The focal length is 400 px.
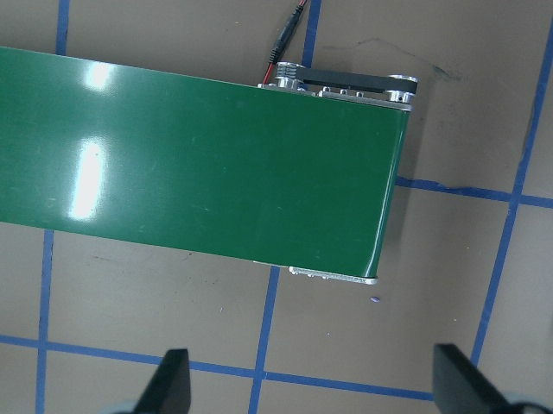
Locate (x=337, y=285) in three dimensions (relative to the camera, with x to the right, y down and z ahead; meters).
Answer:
(0.062, 0.086, 0.435)

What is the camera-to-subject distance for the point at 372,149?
34.0 centimetres

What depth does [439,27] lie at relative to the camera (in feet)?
1.280

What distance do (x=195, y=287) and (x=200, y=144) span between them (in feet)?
0.563

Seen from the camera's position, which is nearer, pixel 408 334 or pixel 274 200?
pixel 274 200

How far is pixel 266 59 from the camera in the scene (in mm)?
394

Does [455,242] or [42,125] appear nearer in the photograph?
[42,125]

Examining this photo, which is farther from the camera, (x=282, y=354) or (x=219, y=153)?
(x=282, y=354)

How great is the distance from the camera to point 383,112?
0.333 metres

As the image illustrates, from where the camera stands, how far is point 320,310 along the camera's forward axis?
1.443 feet

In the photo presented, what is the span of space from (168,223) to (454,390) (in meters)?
0.274

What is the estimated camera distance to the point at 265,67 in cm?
39.6

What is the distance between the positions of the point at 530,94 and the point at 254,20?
0.937ft

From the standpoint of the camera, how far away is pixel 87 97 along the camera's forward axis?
336mm

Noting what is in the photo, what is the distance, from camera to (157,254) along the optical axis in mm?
429

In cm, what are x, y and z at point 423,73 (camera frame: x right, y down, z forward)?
(14.3, -13.2, 39.8)

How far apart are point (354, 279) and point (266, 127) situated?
15.6 centimetres

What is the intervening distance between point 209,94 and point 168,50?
98mm

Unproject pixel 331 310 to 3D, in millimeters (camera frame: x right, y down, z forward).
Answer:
(56, 115, 440)

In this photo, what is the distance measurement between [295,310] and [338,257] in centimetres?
11.6

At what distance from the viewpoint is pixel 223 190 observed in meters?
0.346
